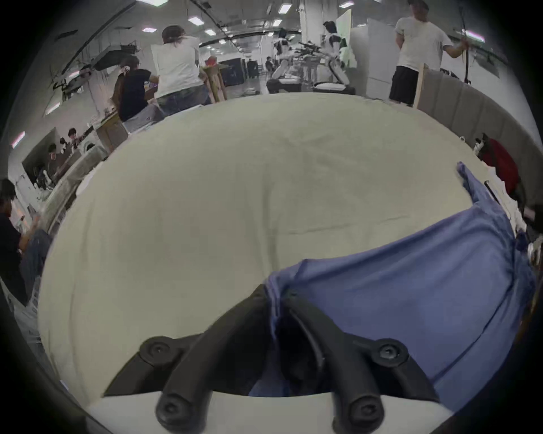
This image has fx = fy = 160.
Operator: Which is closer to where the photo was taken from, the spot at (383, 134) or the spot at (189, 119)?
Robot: spot at (383, 134)
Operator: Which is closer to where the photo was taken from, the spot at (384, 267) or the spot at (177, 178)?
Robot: spot at (384, 267)
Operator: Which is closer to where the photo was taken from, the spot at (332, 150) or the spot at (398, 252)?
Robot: spot at (398, 252)
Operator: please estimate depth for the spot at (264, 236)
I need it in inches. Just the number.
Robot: 6.4
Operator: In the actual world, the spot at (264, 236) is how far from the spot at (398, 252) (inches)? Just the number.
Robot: 5.4
